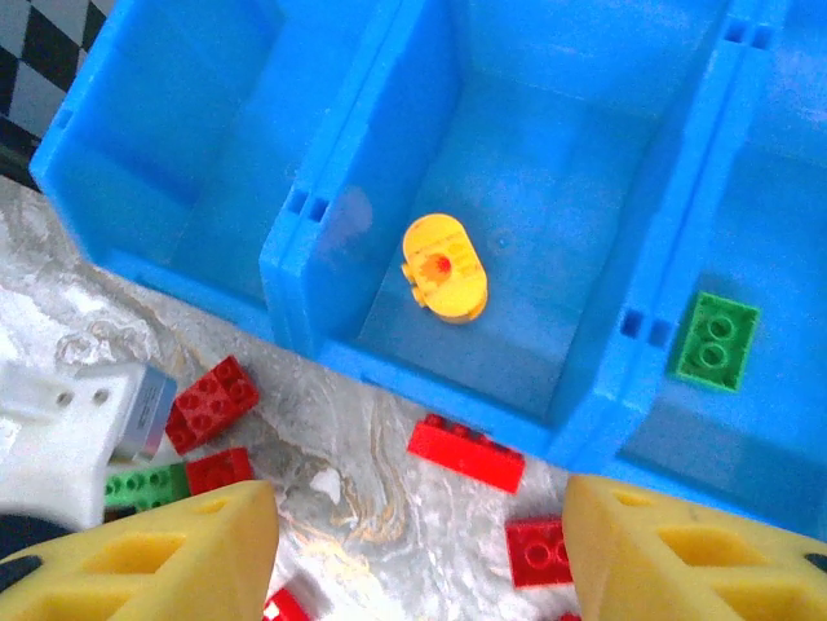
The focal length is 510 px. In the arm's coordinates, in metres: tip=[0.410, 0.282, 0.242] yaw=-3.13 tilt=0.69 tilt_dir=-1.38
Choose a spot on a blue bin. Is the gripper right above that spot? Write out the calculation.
Blue bin: pixel (246, 161)
Where the gripper would land: (471, 456)
Error right in the picture ~ -0.154 m
Error up in the picture ~ 0.206 m
Picture right, in the arm's axes = (cos(yaw), sin(yaw)) = (cos(-3.13), sin(-3.13)) = (-1.000, -0.012)
Picture up, in the arm's axes = (-sin(yaw), cos(yaw)) = (0.012, -1.000)
Move = error right * picture right + error up * picture up = -0.154 * (-1.000, -0.012) + 0.206 * (0.012, -1.000) = (0.156, -0.204) m
Goal = tip + move = (0.410, 0.282) + (0.156, -0.204) = (0.566, 0.078) m
Length of the move = sqrt(0.156**2 + (-0.204)**2) = 0.257 m
Lined up (within 0.02 m)? 0.257 >= 0.02, so no
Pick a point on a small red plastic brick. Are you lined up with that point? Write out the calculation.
Small red plastic brick: pixel (443, 443)
Where the gripper would land: (471, 456)
Error right in the picture ~ -0.015 m
Error up in the picture ~ 0.007 m
Picture right, in the arm's axes = (cos(yaw), sin(yaw)) = (cos(-3.13), sin(-3.13)) = (-1.000, -0.012)
Picture up, in the arm's axes = (-sin(yaw), cos(yaw)) = (0.012, -1.000)
Move = error right * picture right + error up * picture up = -0.015 * (-1.000, -0.012) + 0.007 * (0.012, -1.000) = (0.015, -0.007) m
Goal = tip + move = (0.410, 0.282) + (0.015, -0.007) = (0.425, 0.275) m
Length of the move = sqrt(0.015**2 + (-0.007)**2) = 0.017 m
Lined up (within 0.02 m)? 0.017 < 0.02, so yes
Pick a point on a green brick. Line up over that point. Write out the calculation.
Green brick: pixel (711, 356)
Where the gripper would land: (471, 456)
Error right in the picture ~ 0.135 m
Error up in the picture ~ 0.050 m
Picture right, in the arm's axes = (cos(yaw), sin(yaw)) = (cos(-3.13), sin(-3.13)) = (-1.000, -0.012)
Picture up, in the arm's axes = (-sin(yaw), cos(yaw)) = (0.012, -1.000)
Move = error right * picture right + error up * picture up = 0.135 * (-1.000, -0.012) + 0.050 * (0.012, -1.000) = (-0.134, -0.052) m
Goal = tip + move = (0.410, 0.282) + (-0.134, -0.052) = (0.276, 0.230) m
Length of the move = sqrt((-0.134)**2 + (-0.052)**2) = 0.144 m
Lined up to begin with (within 0.02 m)? 0.144 >= 0.02, so no
